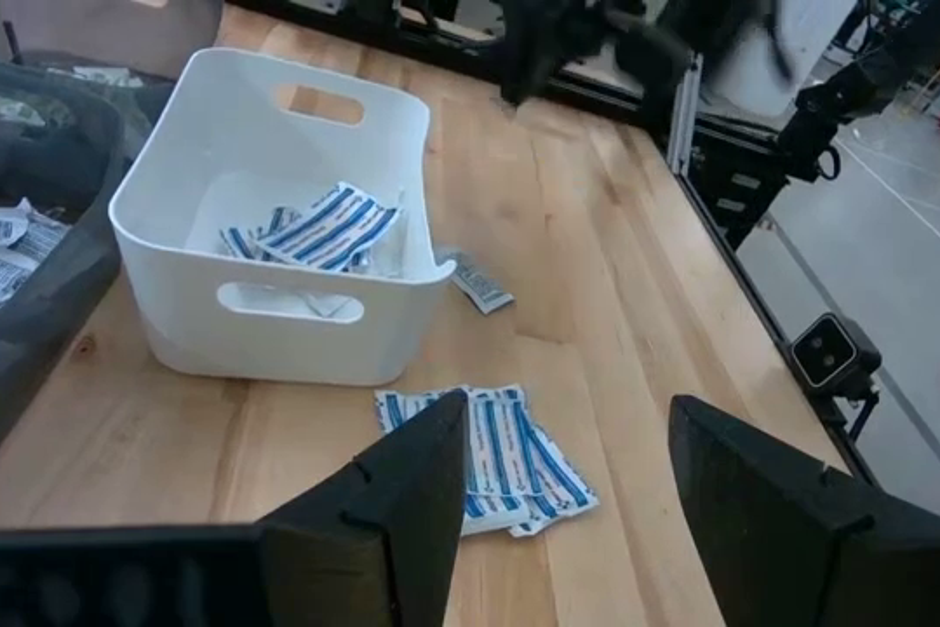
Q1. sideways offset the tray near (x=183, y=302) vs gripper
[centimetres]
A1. 14.8cm to the left

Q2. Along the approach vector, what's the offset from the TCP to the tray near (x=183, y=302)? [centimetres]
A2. roughly 11.9cm

